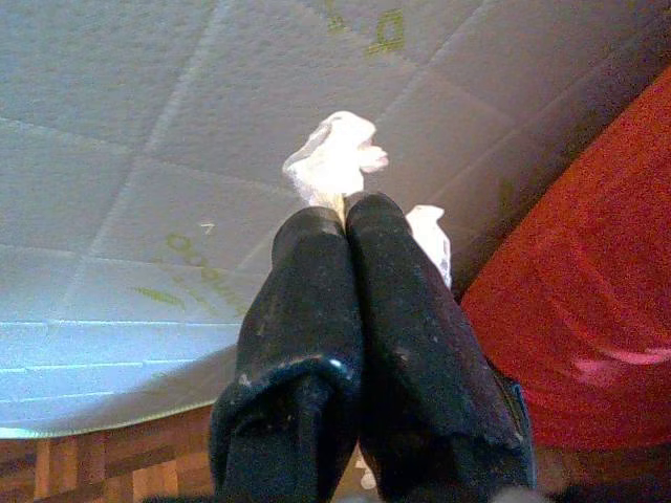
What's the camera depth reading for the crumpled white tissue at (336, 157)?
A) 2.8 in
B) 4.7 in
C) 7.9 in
B
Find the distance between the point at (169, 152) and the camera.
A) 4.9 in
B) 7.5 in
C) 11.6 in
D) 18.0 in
B
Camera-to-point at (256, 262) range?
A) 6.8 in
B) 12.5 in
B
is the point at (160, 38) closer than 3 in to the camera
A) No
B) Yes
A
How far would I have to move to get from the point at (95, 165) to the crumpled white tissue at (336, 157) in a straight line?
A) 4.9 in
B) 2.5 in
A
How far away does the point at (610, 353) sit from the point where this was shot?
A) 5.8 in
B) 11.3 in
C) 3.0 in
B
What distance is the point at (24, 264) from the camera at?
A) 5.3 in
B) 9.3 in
B
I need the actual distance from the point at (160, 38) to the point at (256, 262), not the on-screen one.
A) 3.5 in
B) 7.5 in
B
